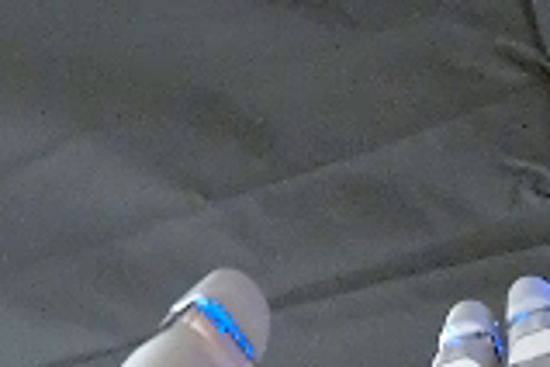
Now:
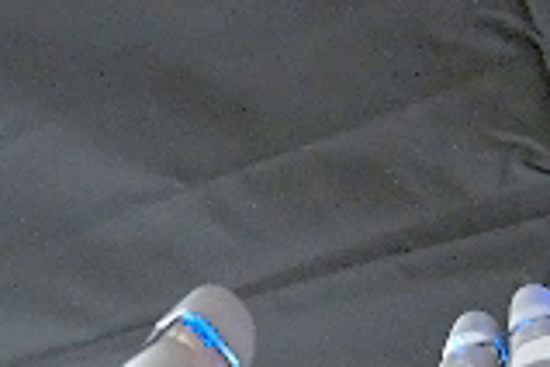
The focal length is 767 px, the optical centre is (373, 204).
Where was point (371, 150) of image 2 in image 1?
[387, 172]
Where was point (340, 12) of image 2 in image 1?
[360, 37]
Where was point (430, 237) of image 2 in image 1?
[442, 258]
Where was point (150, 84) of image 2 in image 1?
[177, 103]
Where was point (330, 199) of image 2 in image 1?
[346, 218]
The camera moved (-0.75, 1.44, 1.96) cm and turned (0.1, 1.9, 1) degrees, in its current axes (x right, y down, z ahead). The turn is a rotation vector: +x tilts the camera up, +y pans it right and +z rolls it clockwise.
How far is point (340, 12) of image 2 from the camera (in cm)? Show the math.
Same point in image 1: (360, 37)
Lens distortion: small, but non-square pixels can throw off triangulation
Depth ~ 57.5 cm
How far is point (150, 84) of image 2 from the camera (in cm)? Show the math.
Same point in image 1: (177, 103)
Lens distortion: small, but non-square pixels can throw off triangulation
Depth ~ 60.0 cm
